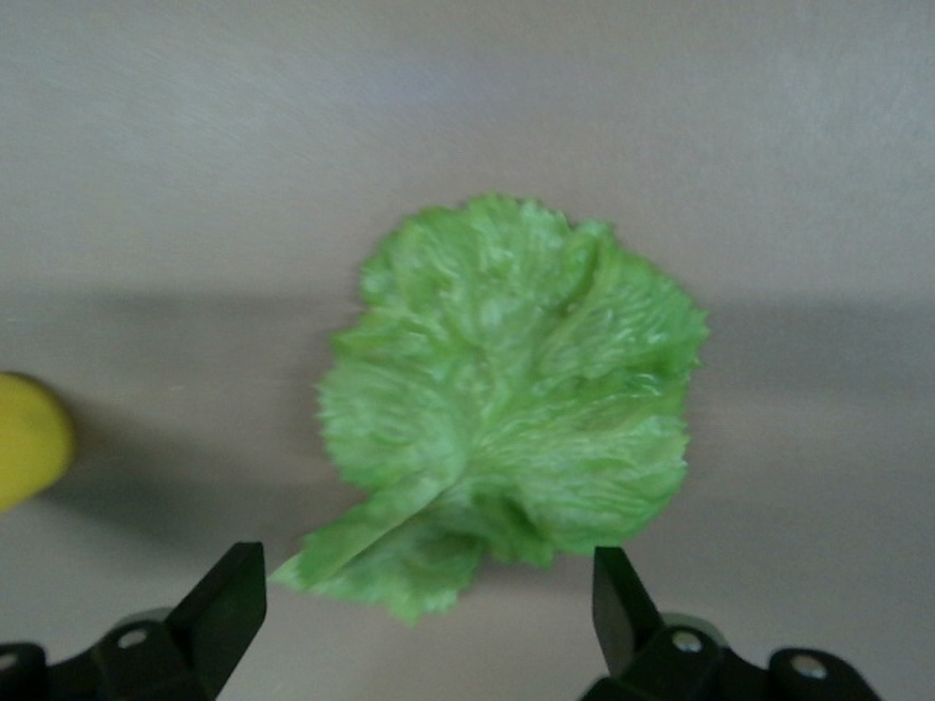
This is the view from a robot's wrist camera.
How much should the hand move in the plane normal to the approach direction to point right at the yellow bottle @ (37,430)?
left by 0.136 m, up by 0.030 m

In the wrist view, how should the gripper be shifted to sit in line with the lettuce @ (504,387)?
right by 0.022 m, up by 0.046 m

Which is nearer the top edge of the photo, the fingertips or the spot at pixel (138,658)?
the fingertips

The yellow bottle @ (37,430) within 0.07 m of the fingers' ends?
no

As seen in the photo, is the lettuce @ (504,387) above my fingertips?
yes

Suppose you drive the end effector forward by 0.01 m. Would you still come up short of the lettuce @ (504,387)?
yes

